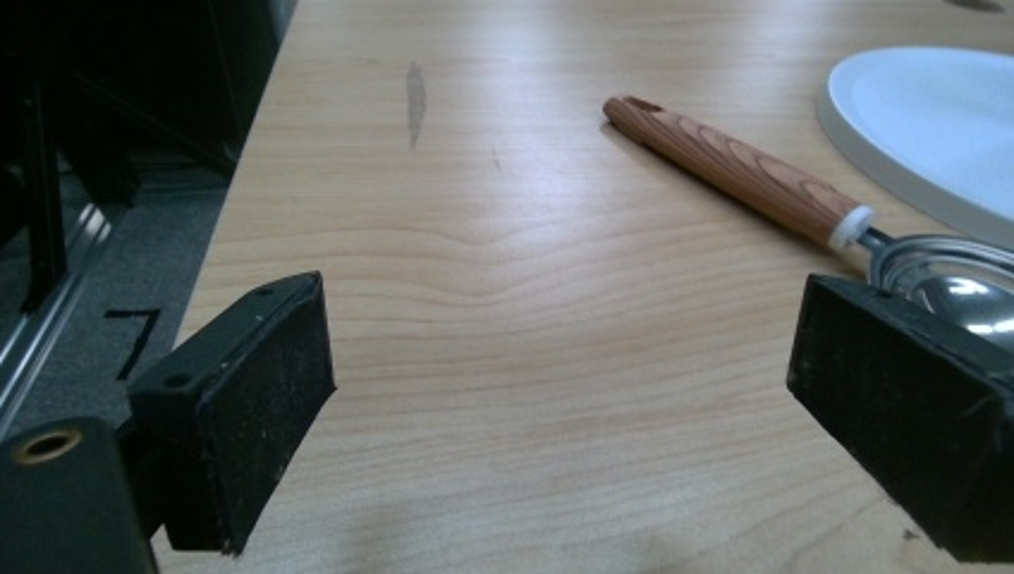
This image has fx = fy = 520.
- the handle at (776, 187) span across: 2cm
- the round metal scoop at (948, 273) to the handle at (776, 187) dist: 6cm
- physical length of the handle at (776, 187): 12cm
